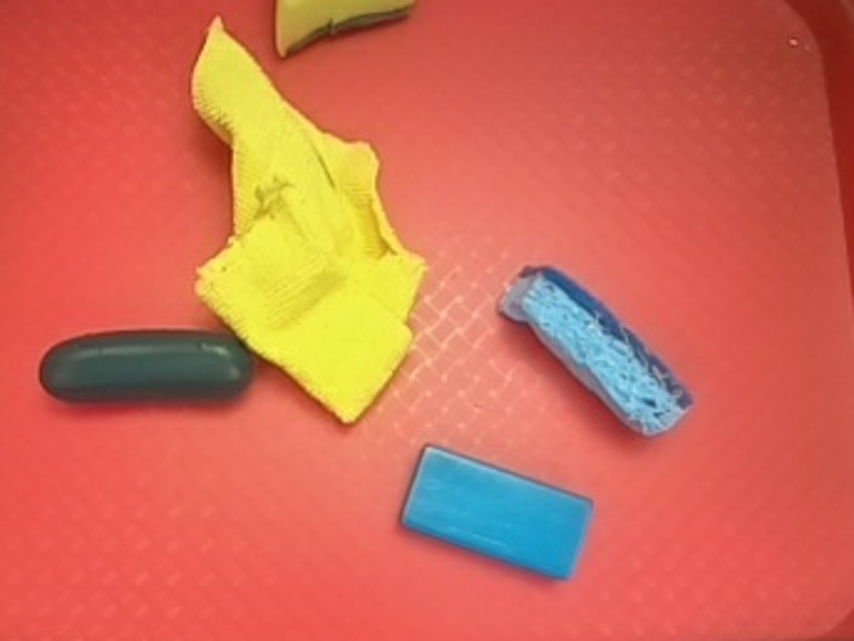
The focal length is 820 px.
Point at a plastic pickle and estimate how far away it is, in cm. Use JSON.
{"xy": [150, 366], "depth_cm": 27.7}
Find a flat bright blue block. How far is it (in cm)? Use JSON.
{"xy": [497, 510], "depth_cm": 28.1}
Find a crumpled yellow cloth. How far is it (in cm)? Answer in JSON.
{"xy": [301, 247], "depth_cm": 25.5}
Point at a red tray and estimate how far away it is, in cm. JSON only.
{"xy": [48, 577], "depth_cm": 28.5}
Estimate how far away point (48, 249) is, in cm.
29.7
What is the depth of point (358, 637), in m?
0.287
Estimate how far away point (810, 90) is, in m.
0.315
